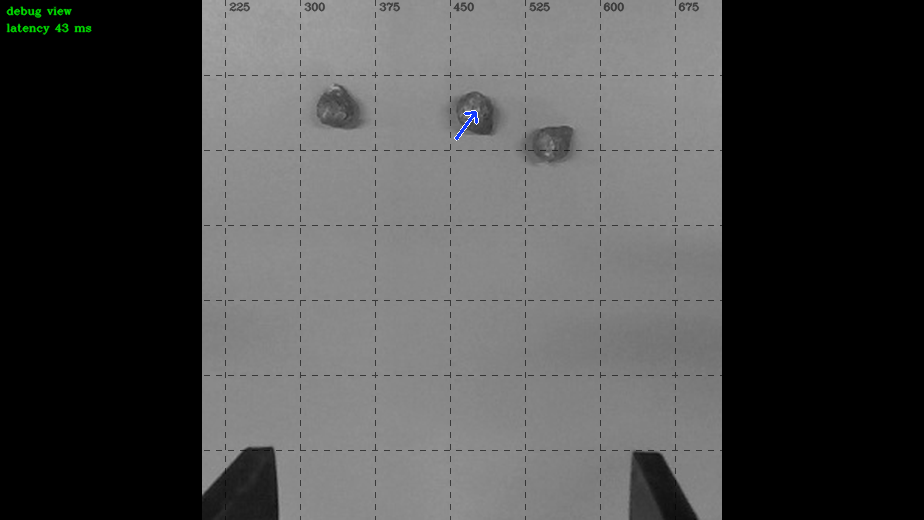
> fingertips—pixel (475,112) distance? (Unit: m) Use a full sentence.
Right now, pixel (475,112) is 0.397 m from the gripper tips.
